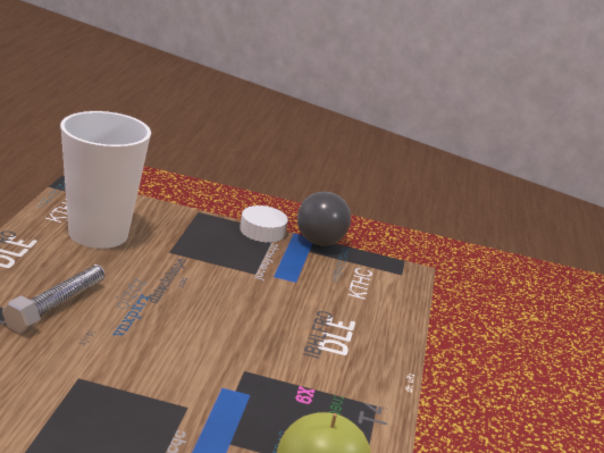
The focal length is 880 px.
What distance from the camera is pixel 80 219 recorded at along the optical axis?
0.82m

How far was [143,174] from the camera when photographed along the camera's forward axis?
3.280ft

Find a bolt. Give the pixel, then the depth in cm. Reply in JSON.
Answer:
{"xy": [31, 311], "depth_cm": 69.7}

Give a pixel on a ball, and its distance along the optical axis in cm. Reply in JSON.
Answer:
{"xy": [324, 218], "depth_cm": 88.6}

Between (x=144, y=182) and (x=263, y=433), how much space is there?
41.7 centimetres

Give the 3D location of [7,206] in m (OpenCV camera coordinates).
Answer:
(-0.873, -0.060, 2.618)

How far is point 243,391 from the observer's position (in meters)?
0.69

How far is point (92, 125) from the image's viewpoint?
2.769ft

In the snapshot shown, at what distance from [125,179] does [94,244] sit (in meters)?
0.07

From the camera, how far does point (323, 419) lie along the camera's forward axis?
58.2 cm

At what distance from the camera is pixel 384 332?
796 millimetres

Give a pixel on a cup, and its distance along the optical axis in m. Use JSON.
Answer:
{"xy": [102, 175], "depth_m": 0.794}

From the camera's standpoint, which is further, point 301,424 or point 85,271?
point 85,271

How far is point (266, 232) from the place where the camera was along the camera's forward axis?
90.1cm

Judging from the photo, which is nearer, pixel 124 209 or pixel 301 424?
pixel 301 424

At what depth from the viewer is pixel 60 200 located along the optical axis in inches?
35.82

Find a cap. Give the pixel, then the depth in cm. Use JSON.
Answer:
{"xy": [263, 224], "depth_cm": 90.3}

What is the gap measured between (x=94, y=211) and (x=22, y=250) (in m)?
0.07

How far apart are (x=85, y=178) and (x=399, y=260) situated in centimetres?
33.1

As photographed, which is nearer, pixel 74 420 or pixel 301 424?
pixel 301 424

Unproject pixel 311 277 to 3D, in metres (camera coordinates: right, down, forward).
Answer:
(0.009, 0.050, 0.859)
